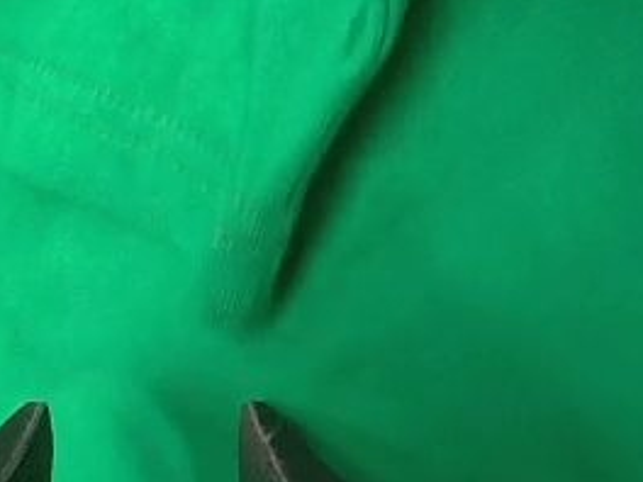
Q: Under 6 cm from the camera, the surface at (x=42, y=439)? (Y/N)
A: N
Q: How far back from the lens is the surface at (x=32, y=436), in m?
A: 0.120 m
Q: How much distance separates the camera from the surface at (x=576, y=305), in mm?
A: 118 mm
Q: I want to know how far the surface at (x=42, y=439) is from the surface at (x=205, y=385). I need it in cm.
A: 3.4 cm
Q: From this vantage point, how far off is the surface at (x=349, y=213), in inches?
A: 5.4 in
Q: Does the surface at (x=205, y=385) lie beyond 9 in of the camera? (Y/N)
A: N
